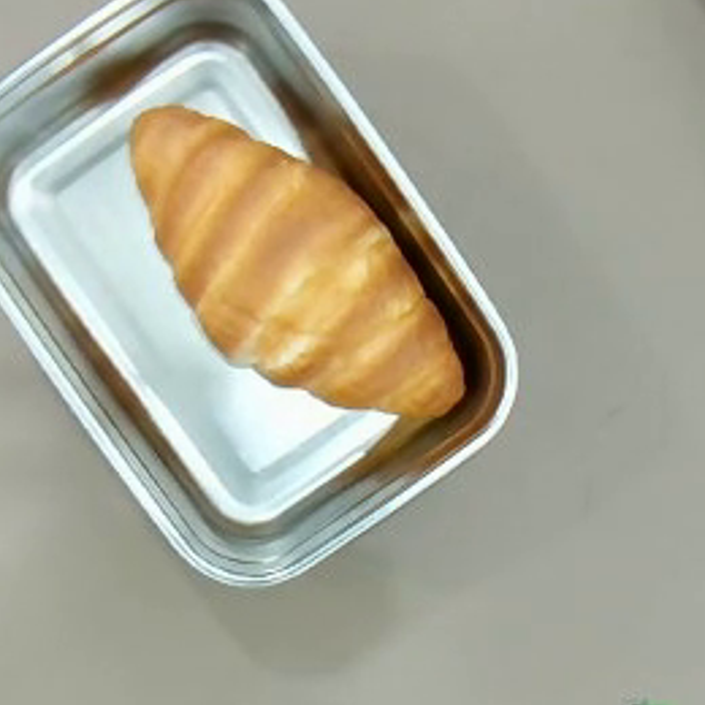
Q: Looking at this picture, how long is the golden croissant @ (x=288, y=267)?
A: 12.1 centimeters.
